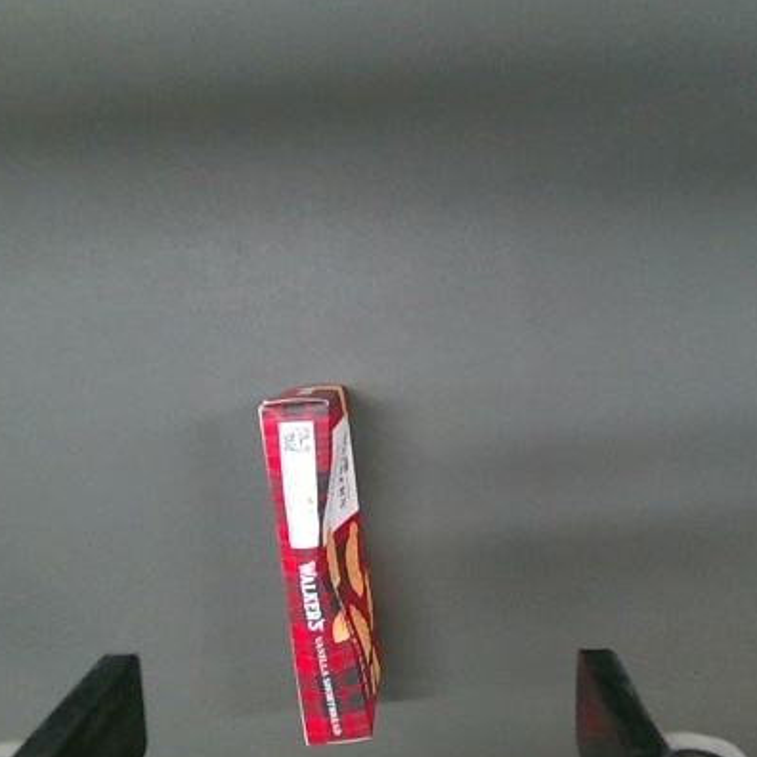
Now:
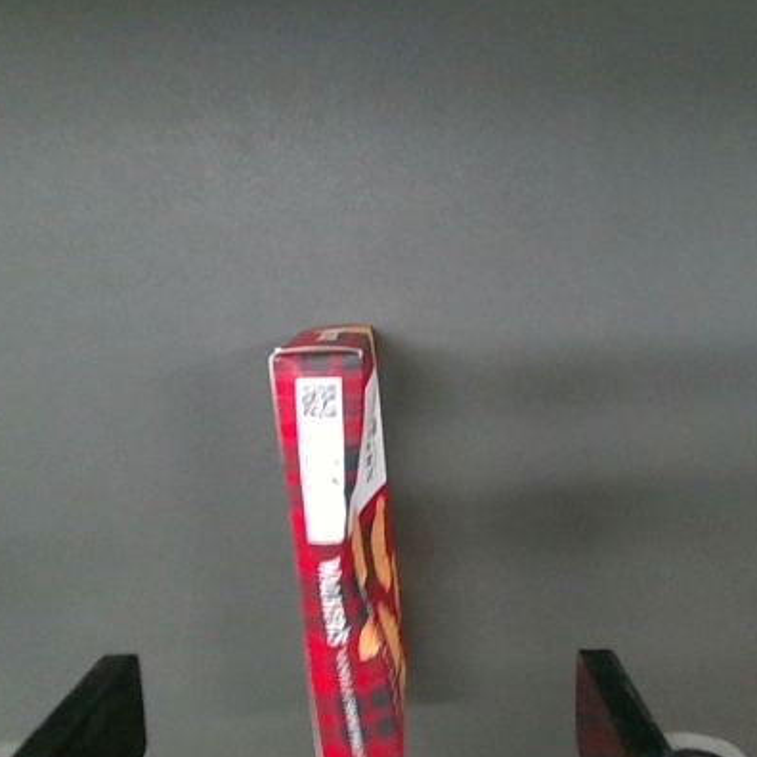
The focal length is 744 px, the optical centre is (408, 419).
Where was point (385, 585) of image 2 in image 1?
[357, 593]
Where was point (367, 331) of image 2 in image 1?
[338, 388]
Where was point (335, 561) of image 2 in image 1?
[312, 563]
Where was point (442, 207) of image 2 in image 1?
[395, 290]
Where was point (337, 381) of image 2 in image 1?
[310, 424]
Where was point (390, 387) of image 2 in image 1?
[360, 434]
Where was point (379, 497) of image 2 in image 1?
[352, 523]
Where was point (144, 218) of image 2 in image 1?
[162, 306]
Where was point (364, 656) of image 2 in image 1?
[337, 640]
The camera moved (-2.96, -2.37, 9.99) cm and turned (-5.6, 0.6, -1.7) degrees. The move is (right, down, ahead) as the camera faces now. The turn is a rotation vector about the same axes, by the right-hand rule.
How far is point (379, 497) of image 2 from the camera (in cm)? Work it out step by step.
Same point in image 1: (352, 523)
Lens distortion: small
Corrected for the turn = (352, 523) rotated by (5.6, -0.6, 1.7) degrees = (343, 448)
Shift in y = 448 − 497 = -49 px
Pixels from centre = 448 − 419 = 29 px
Depth = (focal length × move down − pixels from centre × move ahead) / shift = (744 × (-2.37) − 29 × 9.99) / (-49) = (-1763.28 − 289.71) / (-49) = -2052.99 / (-49) = 41.9 cm
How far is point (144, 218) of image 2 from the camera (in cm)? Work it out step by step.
Same point in image 1: (162, 306)
Lens distortion: small
Corrected for the turn = (162, 306) rotated by (5.6, -0.6, 1.7) degrees = (153, 222)
Shift in x = 153 − 144 = 9 px, too small to triangulate
Depth by eye ≈ 40.0 cm
